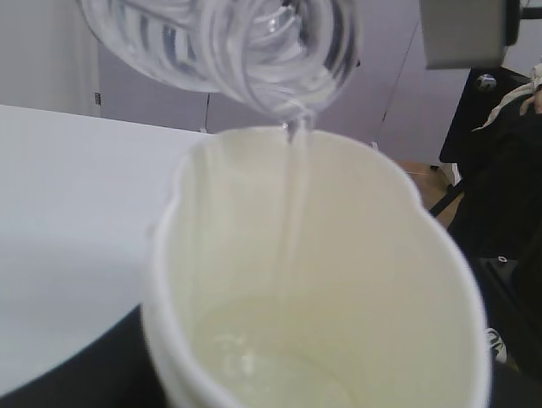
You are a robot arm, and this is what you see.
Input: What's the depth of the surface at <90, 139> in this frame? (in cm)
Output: 43.5
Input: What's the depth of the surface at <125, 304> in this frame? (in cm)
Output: 27.2
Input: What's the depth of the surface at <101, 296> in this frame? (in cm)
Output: 27.4
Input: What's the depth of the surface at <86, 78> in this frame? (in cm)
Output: 134.9
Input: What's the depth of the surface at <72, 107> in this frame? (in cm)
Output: 128.0
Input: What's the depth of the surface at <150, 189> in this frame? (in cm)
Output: 38.1
